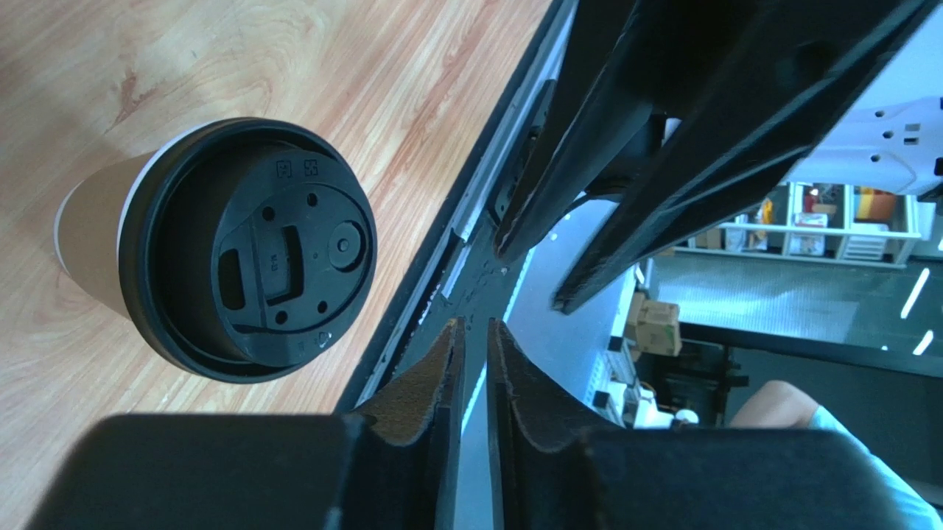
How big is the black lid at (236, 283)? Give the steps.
True span ≈ 8.4 cm
Edge pixels: (206, 376), (290, 124)
Apparent span = √((290 − 206)² + (376 − 124)²) = 266 px
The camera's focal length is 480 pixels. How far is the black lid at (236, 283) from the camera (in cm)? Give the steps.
Distance = focal length × true span ÷ apparent span = 480 × 8.4 ÷ 266 = 15.2 cm
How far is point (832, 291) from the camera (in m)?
3.768
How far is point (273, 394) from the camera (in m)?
0.281
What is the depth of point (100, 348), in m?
0.204
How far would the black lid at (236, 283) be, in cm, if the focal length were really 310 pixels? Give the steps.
Distance = focal length × true span ÷ apparent span = 310 × 8.4 ÷ 266 = 9.8 cm
